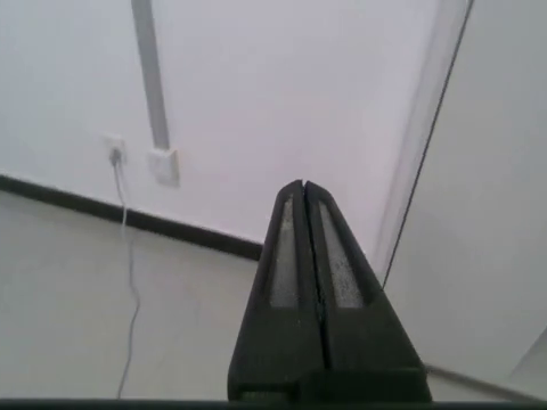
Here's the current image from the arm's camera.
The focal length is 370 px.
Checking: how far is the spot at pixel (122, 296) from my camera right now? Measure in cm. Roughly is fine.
100 centimetres

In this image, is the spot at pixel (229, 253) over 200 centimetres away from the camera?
no

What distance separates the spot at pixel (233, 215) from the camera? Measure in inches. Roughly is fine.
42 inches

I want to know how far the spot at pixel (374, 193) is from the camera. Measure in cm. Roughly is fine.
88 centimetres

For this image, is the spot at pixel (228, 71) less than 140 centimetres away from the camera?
yes

